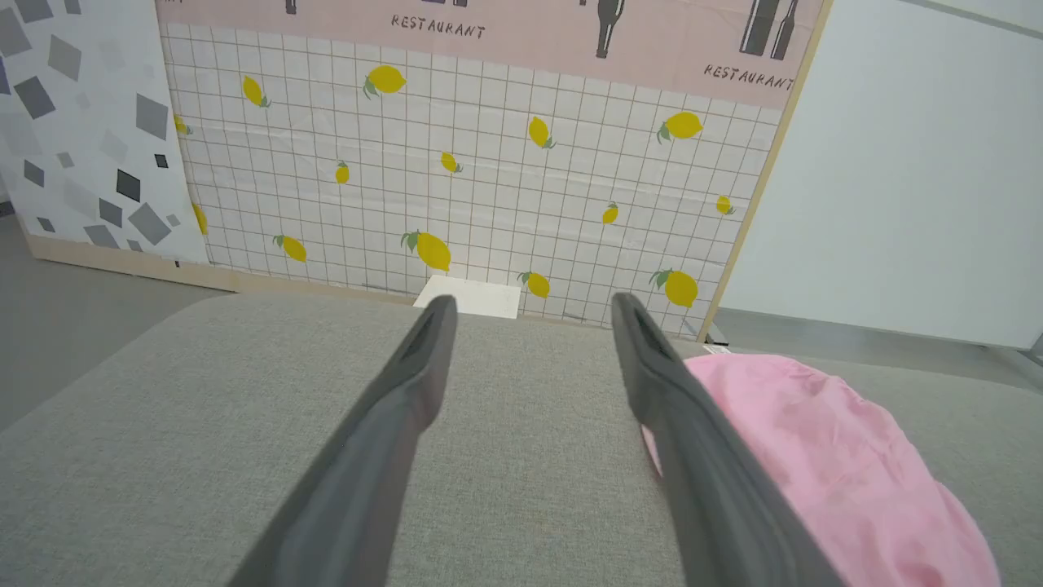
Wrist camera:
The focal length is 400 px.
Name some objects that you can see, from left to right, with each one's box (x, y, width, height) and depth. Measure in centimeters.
- lemon patterned backdrop board: [162, 23, 619, 314]; 84.2 cm
- white panel: [413, 275, 108, 44]; 88.1 cm

